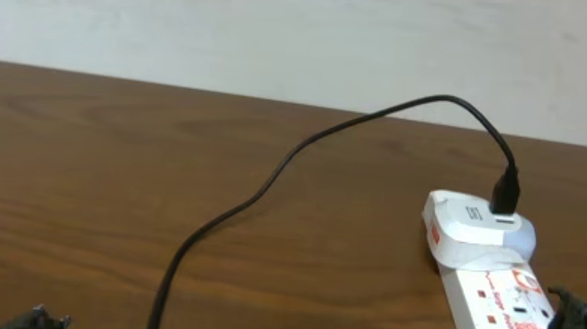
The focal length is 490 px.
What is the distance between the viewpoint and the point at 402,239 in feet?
1.292

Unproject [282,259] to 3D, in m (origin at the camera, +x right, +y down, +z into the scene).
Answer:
(-0.008, 0.070, 0.358)

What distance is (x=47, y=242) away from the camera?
0.345 metres

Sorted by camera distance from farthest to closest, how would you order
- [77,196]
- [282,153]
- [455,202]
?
[282,153] > [77,196] > [455,202]

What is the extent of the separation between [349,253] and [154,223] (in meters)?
0.153

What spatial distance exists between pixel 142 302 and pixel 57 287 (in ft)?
0.184

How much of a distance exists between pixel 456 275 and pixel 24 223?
0.316 m

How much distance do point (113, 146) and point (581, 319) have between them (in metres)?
0.449

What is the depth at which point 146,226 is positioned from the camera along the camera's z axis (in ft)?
1.227

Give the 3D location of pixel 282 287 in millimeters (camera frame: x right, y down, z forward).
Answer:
(-8, 85, 334)

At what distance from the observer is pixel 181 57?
0.606 meters

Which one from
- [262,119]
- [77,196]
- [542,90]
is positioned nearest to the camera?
[77,196]

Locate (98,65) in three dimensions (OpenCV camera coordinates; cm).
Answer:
(-24.6, -12.5, 61.6)

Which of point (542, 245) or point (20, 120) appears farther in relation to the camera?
point (20, 120)

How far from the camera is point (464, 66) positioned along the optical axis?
59.4cm

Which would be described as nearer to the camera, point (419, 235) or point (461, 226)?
point (461, 226)

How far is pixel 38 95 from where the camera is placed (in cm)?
54.7

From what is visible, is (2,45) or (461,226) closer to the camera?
(461,226)

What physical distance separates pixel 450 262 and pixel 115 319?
0.226 m

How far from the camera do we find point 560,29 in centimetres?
56.6

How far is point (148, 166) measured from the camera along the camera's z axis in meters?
0.449

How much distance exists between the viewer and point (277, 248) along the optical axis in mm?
368

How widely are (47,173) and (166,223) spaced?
0.126 metres
